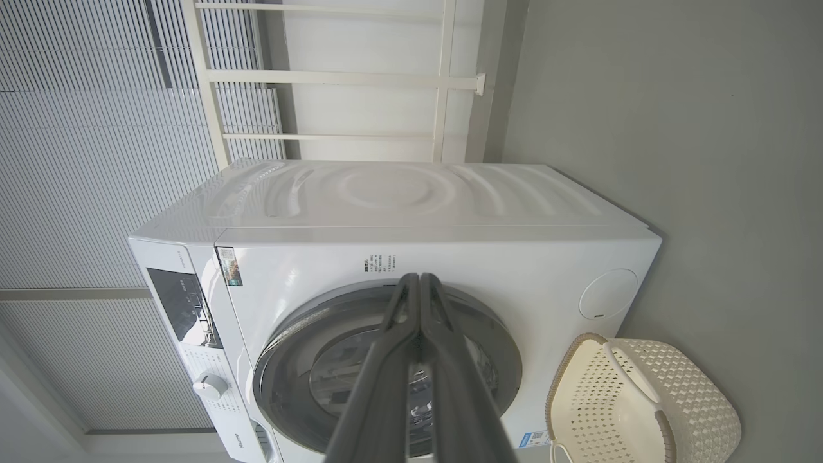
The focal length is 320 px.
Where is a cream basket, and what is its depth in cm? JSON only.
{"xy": [638, 410], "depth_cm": 59.6}
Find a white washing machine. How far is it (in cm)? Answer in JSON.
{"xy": [278, 253], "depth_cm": 45.5}
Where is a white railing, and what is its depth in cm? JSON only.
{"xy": [209, 76], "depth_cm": 108.6}
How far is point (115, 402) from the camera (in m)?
2.017
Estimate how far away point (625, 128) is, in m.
0.615
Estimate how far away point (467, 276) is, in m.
0.507
